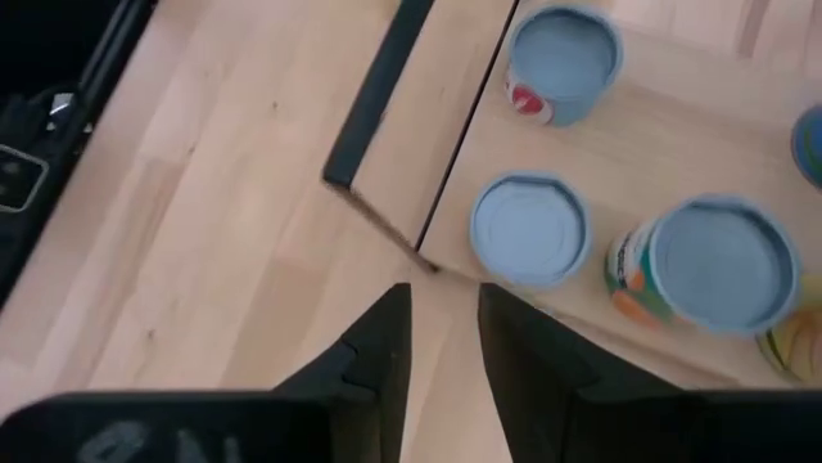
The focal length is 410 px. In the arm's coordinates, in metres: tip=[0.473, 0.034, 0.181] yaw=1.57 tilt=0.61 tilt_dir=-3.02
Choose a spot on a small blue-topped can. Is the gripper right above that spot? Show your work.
Small blue-topped can: pixel (805, 142)
Going straight down, the gripper lands at: (448, 322)
Gap right in the picture ~ 0.210 m
Gap up in the picture ~ 0.099 m
Picture right, in the arm's axes = (cos(yaw), sin(yaw)) = (cos(1.57), sin(1.57)) = (0.001, 1.000)
Picture up, in the arm's axes = (-sin(yaw), cos(yaw)) = (-1.000, 0.001)
Move = gap right * picture right + gap up * picture up = 0.210 * (0.001, 1.000) + 0.099 * (-1.000, 0.001) = (-0.099, 0.210) m
Goal = tip + move = (0.473, 0.034) + (-0.099, 0.210) = (0.374, 0.244) m
Length of the move = sqrt((-0.099)**2 + 0.210**2) = 0.232 m
Lined up (within 0.02 m)? 0.232 >= 0.02, so no
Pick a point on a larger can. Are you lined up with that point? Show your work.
Larger can: pixel (703, 268)
Going straight down, the gripper lands at: (448, 322)
Gap right in the picture ~ 0.116 m
Gap up in the picture ~ 0.020 m
Picture right, in the arm's axes = (cos(yaw), sin(yaw)) = (cos(1.57), sin(1.57)) = (0.001, 1.000)
Picture up, in the arm's axes = (-sin(yaw), cos(yaw)) = (-1.000, 0.001)
Move = gap right * picture right + gap up * picture up = 0.116 * (0.001, 1.000) + 0.020 * (-1.000, 0.001) = (-0.020, 0.116) m
Goal = tip + move = (0.473, 0.034) + (-0.020, 0.116) = (0.453, 0.150) m
Length of the move = sqrt((-0.020)**2 + 0.116**2) = 0.118 m
Lined up (within 0.02 m)? 0.118 >= 0.02, so no
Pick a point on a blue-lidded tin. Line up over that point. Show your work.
Blue-lidded tin: pixel (567, 44)
Going straight down, the gripper lands at: (448, 322)
Gap right in the picture ~ 0.075 m
Gap up in the picture ~ 0.160 m
Picture right, in the arm's axes = (cos(yaw), sin(yaw)) = (cos(1.57), sin(1.57)) = (0.001, 1.000)
Picture up, in the arm's axes = (-sin(yaw), cos(yaw)) = (-1.000, 0.001)
Move = gap right * picture right + gap up * picture up = 0.075 * (0.001, 1.000) + 0.160 * (-1.000, 0.001) = (-0.160, 0.075) m
Goal = tip + move = (0.473, 0.034) + (-0.160, 0.075) = (0.313, 0.109) m
Length of the move = sqrt((-0.160)**2 + 0.075**2) = 0.177 m
Lined up before moving (within 0.02 m)? 0.177 >= 0.02, so no
